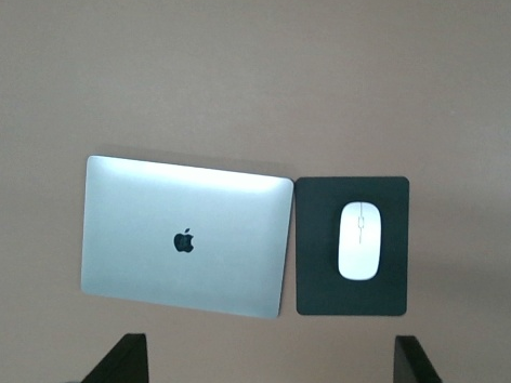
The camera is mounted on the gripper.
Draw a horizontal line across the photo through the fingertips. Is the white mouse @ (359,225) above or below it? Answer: above
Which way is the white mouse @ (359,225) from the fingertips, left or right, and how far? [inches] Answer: right by 3.9 inches
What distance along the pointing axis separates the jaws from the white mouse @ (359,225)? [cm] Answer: 42.9 centimetres
